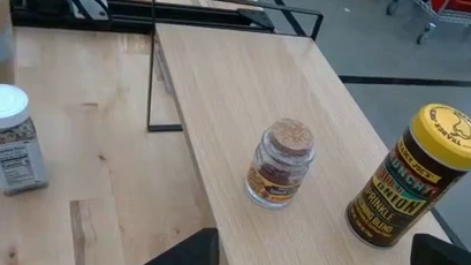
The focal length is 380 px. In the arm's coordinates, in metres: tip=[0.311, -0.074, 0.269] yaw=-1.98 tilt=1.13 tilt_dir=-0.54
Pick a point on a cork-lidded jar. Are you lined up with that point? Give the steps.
Cork-lidded jar: pixel (281, 164)
Spot straight below the gripper: below the image
Offset right in the image ≈ 0.012 m
Offset up in the image ≈ 0.122 m
Image right, in the arm's axes = (cos(yaw), sin(yaw)) = (cos(-1.98), sin(-1.98)) = (-0.398, -0.917)
Image up, in the arm's axes = (-sin(yaw), cos(yaw)) = (0.917, -0.398)
Move = offset right · image right + offset up · image up = 0.012 · (-0.398, -0.917) + 0.122 · (0.917, -0.398) = (0.107, -0.060) m
New position = tip + move = (0.311, -0.074) + (0.107, -0.060) = (0.418, -0.134) m
Distance to move = √(0.107² + (-0.060)²) = 0.123 m
Lined up (within 0.02 m)? 0.123 ≥ 0.02, so no
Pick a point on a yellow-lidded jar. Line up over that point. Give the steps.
Yellow-lidded jar: pixel (413, 174)
Spot straight below the gripper: below the image
Offset right in the image ≈ 0.091 m
Offset up in the image ≈ 0.106 m
Image right, in the arm's axes = (cos(yaw), sin(yaw)) = (cos(-1.98), sin(-1.98)) = (-0.398, -0.917)
Image up, in the arm's axes = (-sin(yaw), cos(yaw)) = (0.917, -0.398)
Move = offset right · image right + offset up · image up = 0.091 · (-0.398, -0.917) + 0.106 · (0.917, -0.398) = (0.061, -0.126) m
New position = tip + move = (0.311, -0.074) + (0.061, -0.126) = (0.372, -0.200) m
Distance to move = √(0.061² + (-0.126)²) = 0.140 m
Already lined up (within 0.02 m)? 0.140 ≥ 0.02, so no
